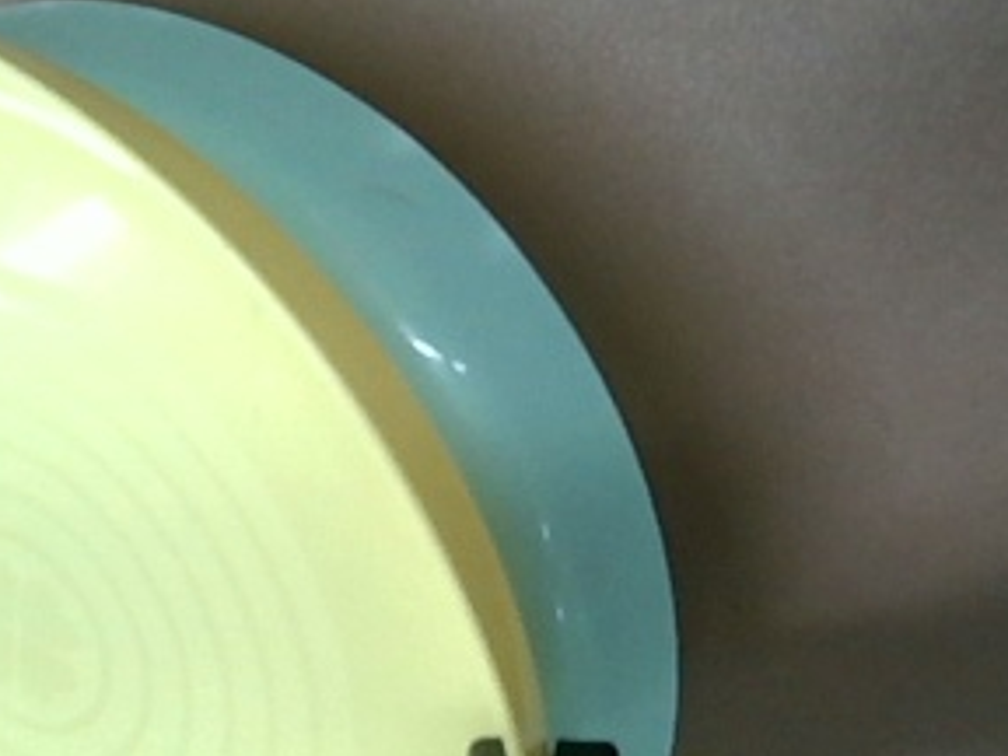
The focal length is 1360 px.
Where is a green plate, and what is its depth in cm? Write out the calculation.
Position in the image: (530, 435)
Endpoints: (139, 7), (681, 690)
Apparent size = sqrt((681 - 139)**2 + (690 - 7)**2) = 872 px
Physical size ~ 12.2 cm
Depth = focal length * physical size / apparent size = 1360 * 12.2 / 872 = 19.0 cm
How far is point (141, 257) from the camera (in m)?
0.166
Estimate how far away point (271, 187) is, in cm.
17.2
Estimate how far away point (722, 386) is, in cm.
17.7
